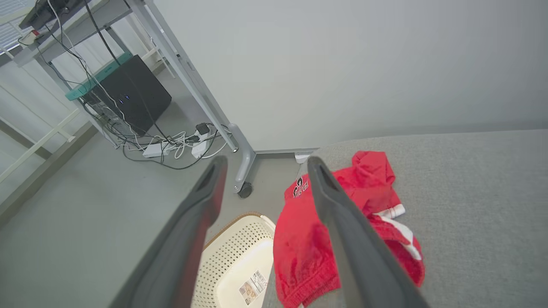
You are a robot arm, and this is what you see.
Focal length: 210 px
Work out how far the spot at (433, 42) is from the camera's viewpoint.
0.452 m or so.
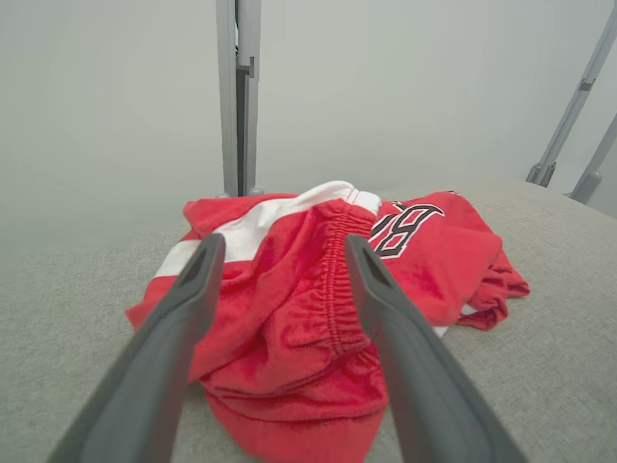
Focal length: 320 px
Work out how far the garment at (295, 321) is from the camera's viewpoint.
0.142 m or so.
